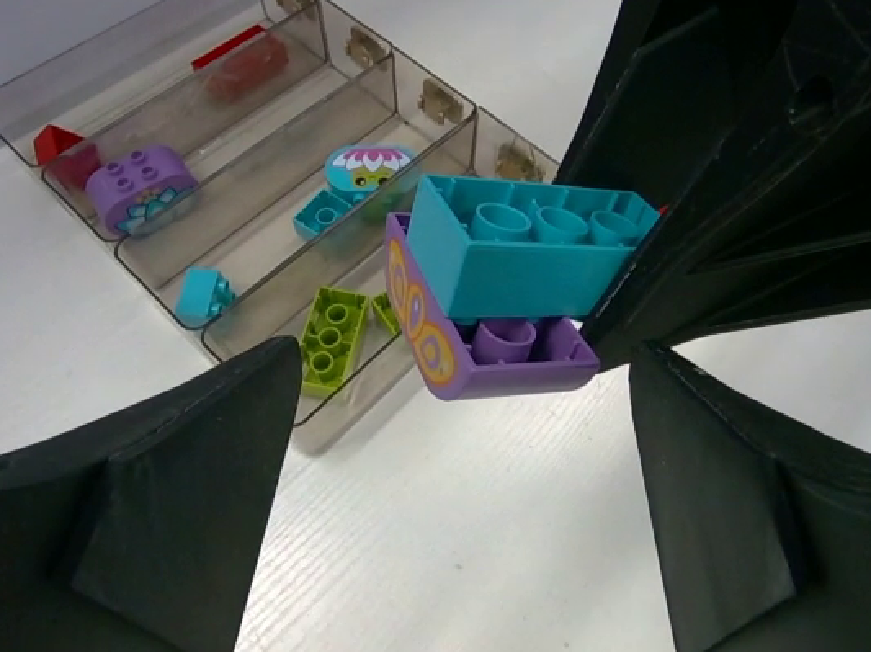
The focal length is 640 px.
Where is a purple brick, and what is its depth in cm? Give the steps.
Location: (133, 188)
Edge pixels: (100, 216), (180, 160)
Size in pixels = sqrt((180 - 100)^2 + (216 - 160)^2) = 98 px
Real size ≈ 6.0 cm
Depth = focal length * real size / size in pixels = 640 * 6.0 / 98 = 39.2 cm
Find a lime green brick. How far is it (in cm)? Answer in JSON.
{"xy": [332, 339], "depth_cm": 38.5}
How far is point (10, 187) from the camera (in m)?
0.44
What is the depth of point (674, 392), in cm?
11.4
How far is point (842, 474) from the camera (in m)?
0.07
